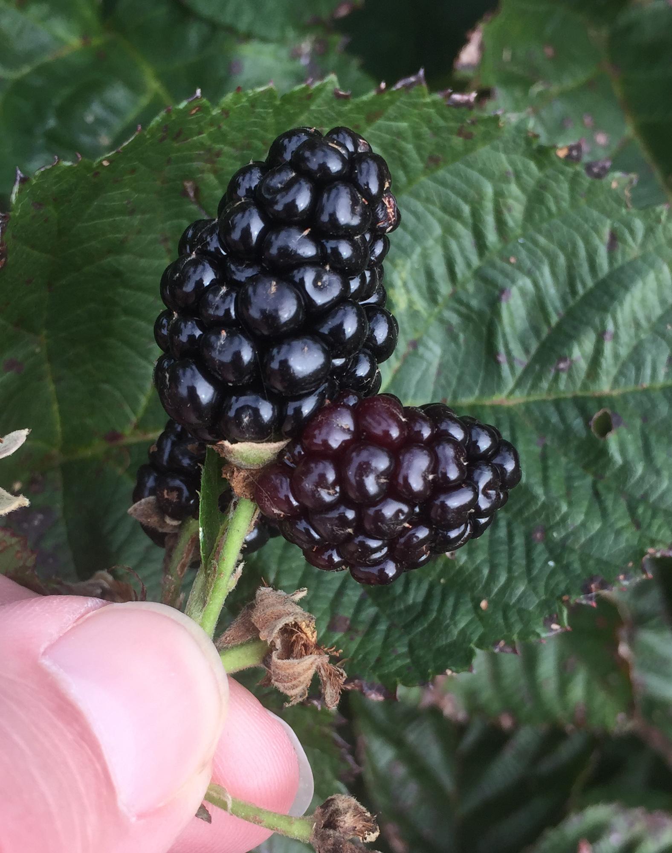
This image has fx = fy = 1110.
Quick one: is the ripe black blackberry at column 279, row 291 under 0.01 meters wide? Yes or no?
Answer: No.
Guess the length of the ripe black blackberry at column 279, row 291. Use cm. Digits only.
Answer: 3.0
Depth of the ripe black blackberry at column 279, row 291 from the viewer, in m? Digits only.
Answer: 0.094
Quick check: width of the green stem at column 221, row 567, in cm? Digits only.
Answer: 0.3
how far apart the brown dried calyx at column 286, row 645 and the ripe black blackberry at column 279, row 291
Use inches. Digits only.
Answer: 1.3
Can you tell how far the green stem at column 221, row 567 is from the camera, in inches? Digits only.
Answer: 4.0
